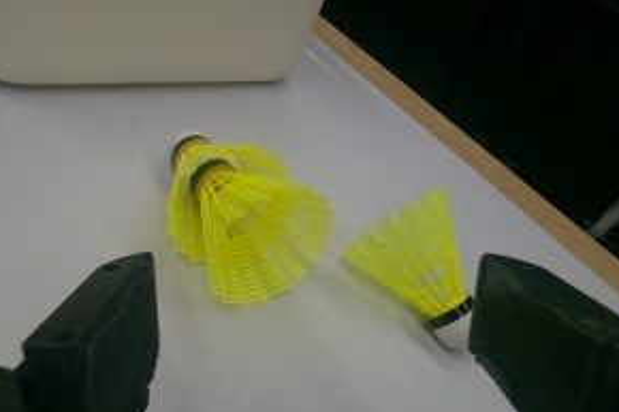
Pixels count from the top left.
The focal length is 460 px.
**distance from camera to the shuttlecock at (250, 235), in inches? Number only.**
9.4

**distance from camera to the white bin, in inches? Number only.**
10.0

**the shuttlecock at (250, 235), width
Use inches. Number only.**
2.5

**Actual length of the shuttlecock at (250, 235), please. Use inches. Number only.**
3.9

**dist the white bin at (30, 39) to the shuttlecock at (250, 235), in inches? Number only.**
6.5

